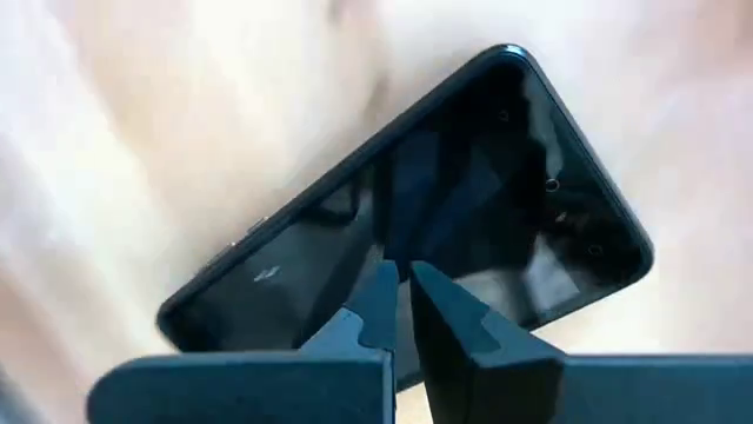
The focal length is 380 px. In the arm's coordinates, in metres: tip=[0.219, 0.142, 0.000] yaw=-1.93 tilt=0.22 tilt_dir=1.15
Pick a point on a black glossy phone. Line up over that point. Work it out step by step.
Black glossy phone: at (411, 212)
Going straight down, the gripper lands at: (421, 257)
Error right in the picture: about -0.003 m
Error up in the picture: about 0.019 m
Picture right, in the arm's axes = (cos(yaw), sin(yaw)) = (cos(-1.93), sin(-1.93)) = (-0.352, -0.936)
Picture up, in the arm's axes = (-sin(yaw), cos(yaw)) = (0.936, -0.352)
Move = error right * picture right + error up * picture up = -0.003 * (-0.352, -0.936) + 0.019 * (0.936, -0.352) = (0.019, -0.004) m
New position = tip + move = (0.219, 0.142) + (0.019, -0.004) = (0.238, 0.138) m
Length of the move = sqrt(0.019^2 + (-0.004)^2) = 0.019 m
Lined up before the move (within 0.02 m)? 0.019 < 0.02, so yes
